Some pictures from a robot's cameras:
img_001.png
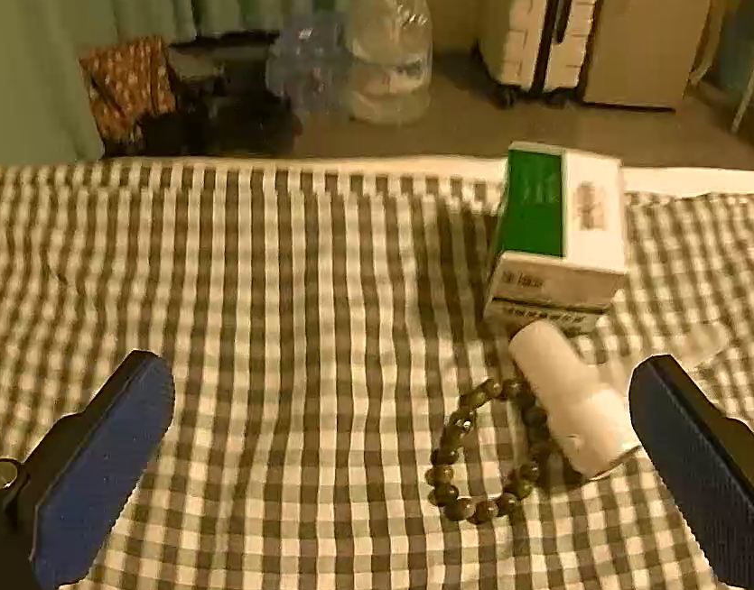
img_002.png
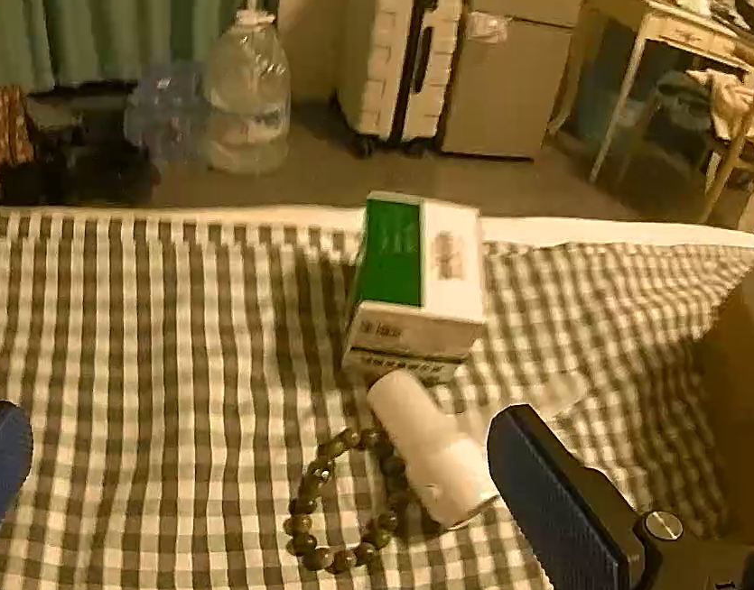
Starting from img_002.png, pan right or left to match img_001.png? left
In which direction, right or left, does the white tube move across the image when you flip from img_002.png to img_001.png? right
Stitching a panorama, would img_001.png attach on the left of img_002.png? yes
